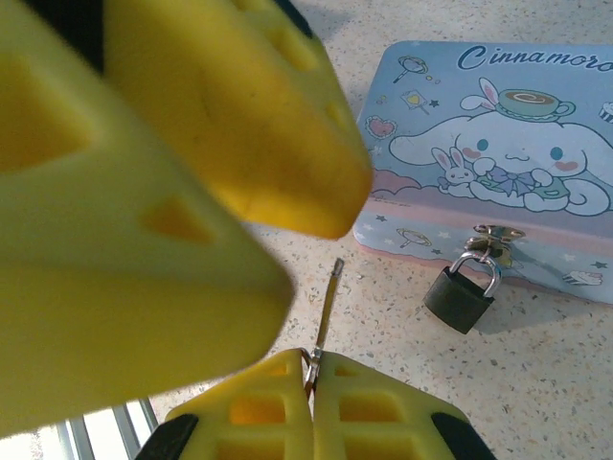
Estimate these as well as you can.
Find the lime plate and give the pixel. lime plate not found
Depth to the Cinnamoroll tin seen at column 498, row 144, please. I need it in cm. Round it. 20
